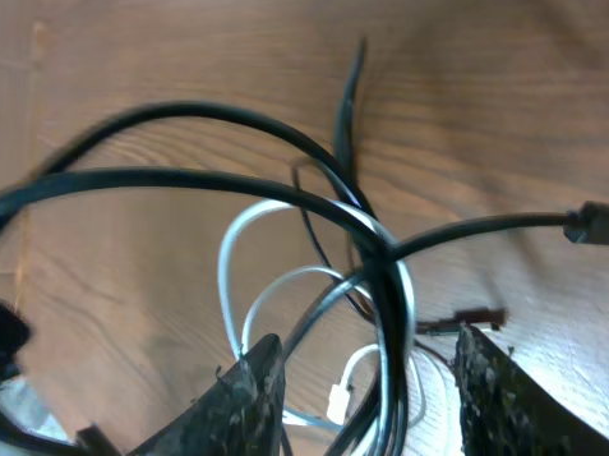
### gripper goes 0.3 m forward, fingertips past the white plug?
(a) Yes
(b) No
(a) Yes

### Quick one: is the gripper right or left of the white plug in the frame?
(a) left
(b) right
(b) right

